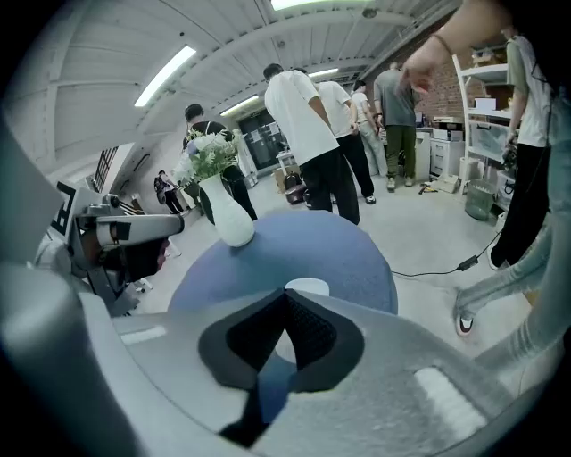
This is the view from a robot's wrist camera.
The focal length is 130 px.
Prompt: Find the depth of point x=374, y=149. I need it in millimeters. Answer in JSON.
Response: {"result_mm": 1727}

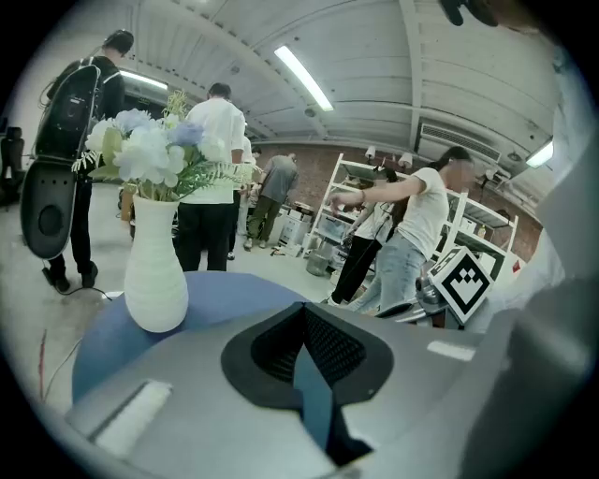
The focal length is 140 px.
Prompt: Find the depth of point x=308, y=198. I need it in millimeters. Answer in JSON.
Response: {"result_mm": 3123}

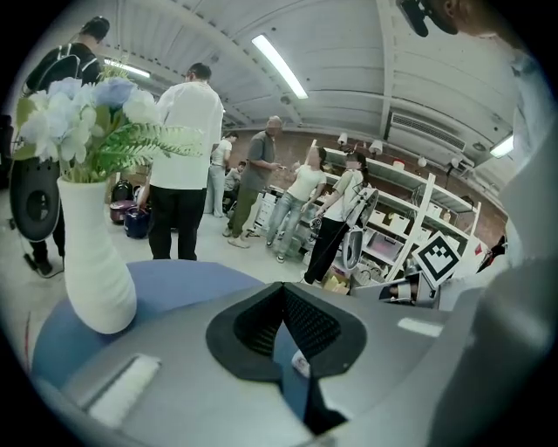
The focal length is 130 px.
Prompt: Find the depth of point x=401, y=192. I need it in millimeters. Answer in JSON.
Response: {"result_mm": 1782}

